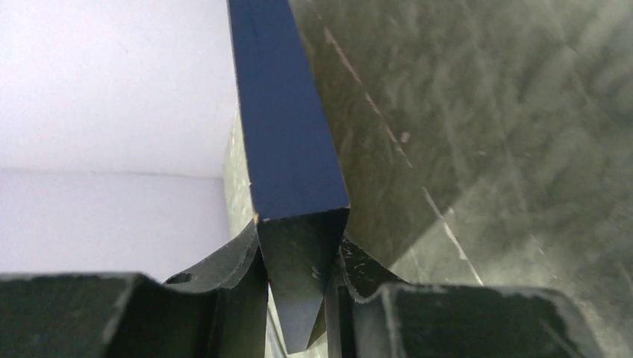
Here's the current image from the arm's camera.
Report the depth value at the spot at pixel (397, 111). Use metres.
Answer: 0.226 m
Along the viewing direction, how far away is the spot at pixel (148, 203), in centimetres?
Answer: 72.0 cm
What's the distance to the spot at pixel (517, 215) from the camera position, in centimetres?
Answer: 14.8 cm
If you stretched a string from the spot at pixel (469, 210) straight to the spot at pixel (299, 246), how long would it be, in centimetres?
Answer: 12.4 cm
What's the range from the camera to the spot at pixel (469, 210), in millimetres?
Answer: 171 mm
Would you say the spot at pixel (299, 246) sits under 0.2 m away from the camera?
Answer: yes
